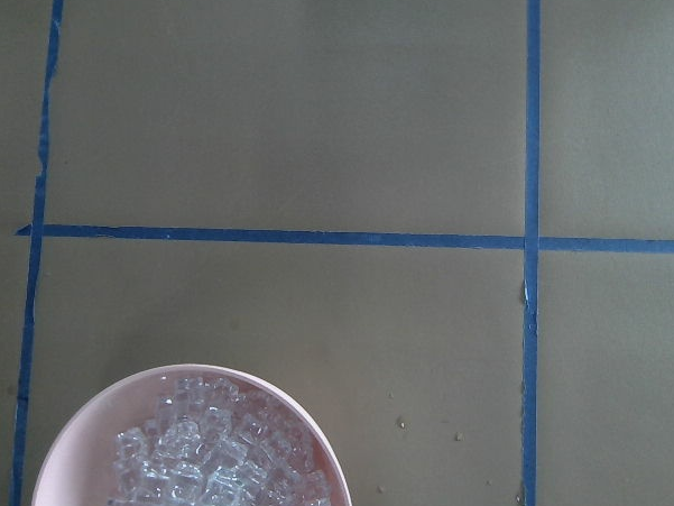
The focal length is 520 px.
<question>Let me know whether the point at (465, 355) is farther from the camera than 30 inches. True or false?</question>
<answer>False</answer>
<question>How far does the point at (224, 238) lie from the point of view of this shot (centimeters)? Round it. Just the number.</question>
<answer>42</answer>
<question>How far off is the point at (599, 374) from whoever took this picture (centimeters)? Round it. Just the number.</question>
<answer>39</answer>
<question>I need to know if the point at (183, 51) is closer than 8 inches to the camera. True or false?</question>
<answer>False</answer>
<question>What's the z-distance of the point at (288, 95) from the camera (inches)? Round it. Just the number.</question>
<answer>17</answer>
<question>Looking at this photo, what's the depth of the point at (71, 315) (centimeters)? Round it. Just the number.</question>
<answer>43</answer>
